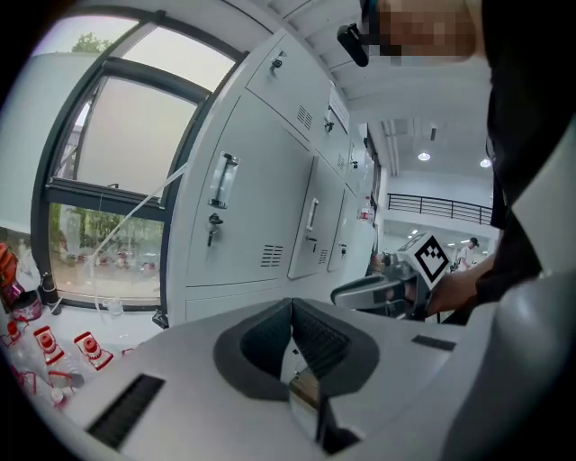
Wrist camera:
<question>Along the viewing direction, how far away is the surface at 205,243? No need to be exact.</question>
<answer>24 cm.</answer>
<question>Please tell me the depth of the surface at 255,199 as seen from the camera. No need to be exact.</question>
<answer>30 cm.</answer>
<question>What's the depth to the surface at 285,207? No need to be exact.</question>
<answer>38 cm.</answer>
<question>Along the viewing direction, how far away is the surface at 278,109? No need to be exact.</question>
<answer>30 cm.</answer>
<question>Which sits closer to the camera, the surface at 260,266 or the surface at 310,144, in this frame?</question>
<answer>The surface at 260,266.</answer>
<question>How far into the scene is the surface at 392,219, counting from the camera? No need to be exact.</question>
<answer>439 cm.</answer>
